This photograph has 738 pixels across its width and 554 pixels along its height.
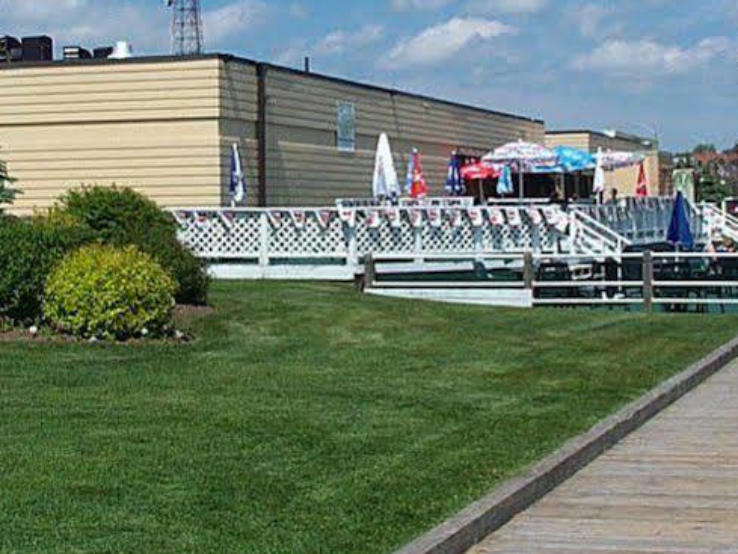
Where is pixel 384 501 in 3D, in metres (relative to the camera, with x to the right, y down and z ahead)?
(0.09, 1.35, 9.70)

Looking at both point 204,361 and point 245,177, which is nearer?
point 204,361

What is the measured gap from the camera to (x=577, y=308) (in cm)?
2900

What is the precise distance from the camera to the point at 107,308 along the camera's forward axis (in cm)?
1771

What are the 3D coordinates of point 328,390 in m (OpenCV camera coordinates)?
(-0.37, 1.02, 14.61)

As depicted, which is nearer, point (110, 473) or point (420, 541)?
point (420, 541)

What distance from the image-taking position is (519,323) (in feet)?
76.1

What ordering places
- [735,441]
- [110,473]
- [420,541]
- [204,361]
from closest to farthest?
[420,541] → [110,473] → [735,441] → [204,361]

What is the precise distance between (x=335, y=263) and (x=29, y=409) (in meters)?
19.1

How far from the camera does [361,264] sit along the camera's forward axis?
30.9 m

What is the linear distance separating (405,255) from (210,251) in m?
4.07

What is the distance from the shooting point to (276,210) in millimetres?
32053

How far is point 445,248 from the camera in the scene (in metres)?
31.2

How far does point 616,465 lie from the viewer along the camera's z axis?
470 inches

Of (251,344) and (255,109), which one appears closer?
(251,344)

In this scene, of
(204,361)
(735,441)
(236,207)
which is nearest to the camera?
(735,441)

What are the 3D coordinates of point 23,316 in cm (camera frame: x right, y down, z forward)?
(-395, 44, 1861)

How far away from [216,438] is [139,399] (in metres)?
2.12

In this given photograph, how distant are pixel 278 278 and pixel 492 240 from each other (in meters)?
4.27

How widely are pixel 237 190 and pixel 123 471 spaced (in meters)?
24.4

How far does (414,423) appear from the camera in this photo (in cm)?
1287

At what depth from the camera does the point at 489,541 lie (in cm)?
918

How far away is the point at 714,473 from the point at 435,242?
782 inches
